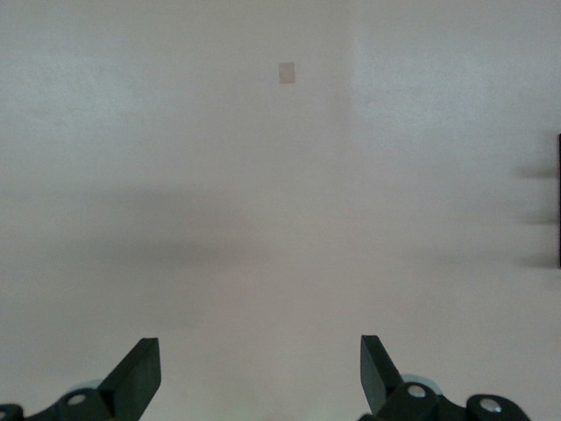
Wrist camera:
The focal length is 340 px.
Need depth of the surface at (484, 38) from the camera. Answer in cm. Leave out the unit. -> 49.2
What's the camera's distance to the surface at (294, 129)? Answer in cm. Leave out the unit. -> 52.4
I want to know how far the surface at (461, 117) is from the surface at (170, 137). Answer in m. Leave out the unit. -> 0.450
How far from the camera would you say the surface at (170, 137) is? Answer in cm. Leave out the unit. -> 53.0
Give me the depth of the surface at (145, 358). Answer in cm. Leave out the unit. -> 13.6
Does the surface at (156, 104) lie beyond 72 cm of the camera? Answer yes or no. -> no
